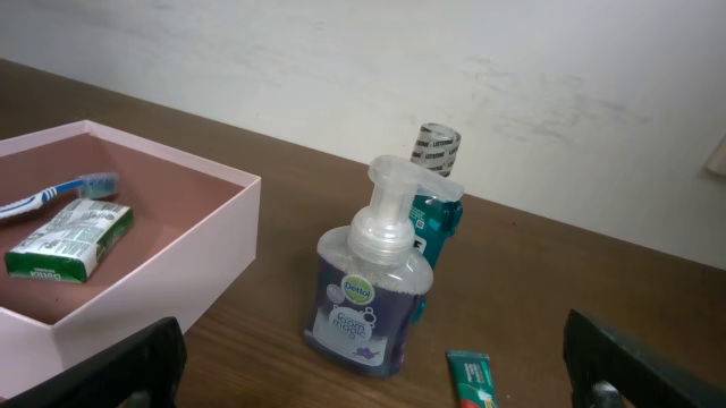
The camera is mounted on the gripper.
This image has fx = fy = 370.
Question: In which lateral direction, left or right, does the toothpaste tube at column 470, row 363 sit relative to the gripper? Format: JSON
Answer: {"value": "right"}

Question: Is the toothpaste tube at column 470, row 363 still farther away than 10 centimeters along the line the tool tip is pointing? Format: JSON
Answer: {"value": true}

Question: Looking at the image, how far left or right of the fingertips is the toothbrush (cm)? No need to be exact. Format: JSON Use signs: + is right.
Answer: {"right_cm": -26}

Question: Advance the TCP 8 centimeters along its approach direction: would it remain short of the white-topped bottle? Format: JSON
Answer: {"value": true}

Question: Homework: given the wrist camera view, must the robot's hand move up or down to point directly at the toothpaste tube at column 470, row 363? Format: JSON
Answer: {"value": "down"}

Question: tcp to the toothbrush along the approach axis, how far
[cm] No need to be exact. Format: JSON
Answer: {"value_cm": 25}

